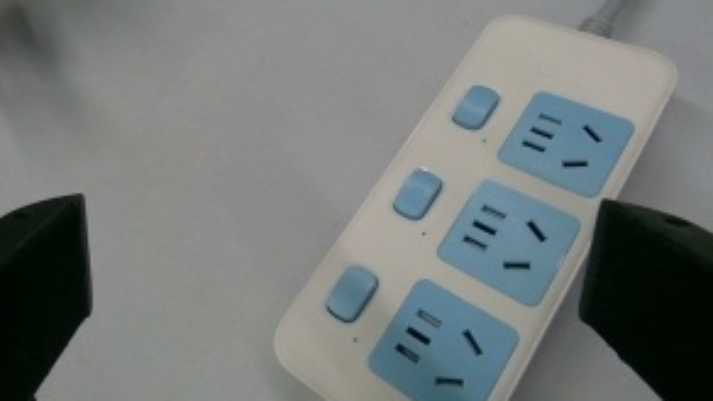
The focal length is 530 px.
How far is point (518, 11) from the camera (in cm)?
25.1
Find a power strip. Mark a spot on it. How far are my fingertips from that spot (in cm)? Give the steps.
Where the fingertips would meet: pixel (322, 204), depth ≈ 11.2 cm
Power strip: pixel (411, 328), depth ≈ 16.6 cm
Forward = object depth − fingertip depth = 16.6 − 11.2 = 5.4 cm
Right of the fingertips ≈ 3.2 cm
Down from the fingertips ≈ 4.2 cm
Distance = √(forward² + right² + down²) = √(5.4² + 3.2² + 4.2²) = 7.6 cm
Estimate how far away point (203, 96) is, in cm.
28.3
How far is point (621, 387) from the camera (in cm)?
16.7
